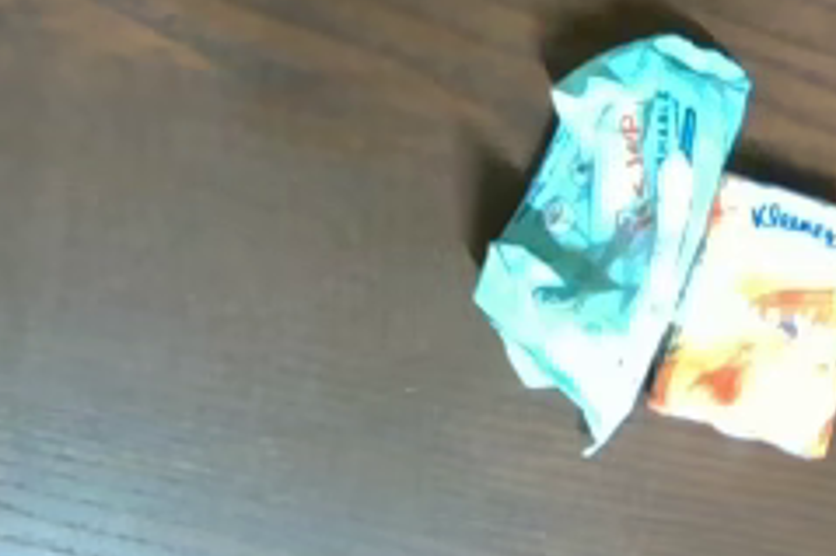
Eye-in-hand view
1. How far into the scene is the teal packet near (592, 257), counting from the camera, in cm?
About 31.9 centimetres
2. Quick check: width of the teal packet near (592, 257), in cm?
About 4.8 centimetres
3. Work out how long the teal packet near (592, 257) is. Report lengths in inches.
About 4.3 inches
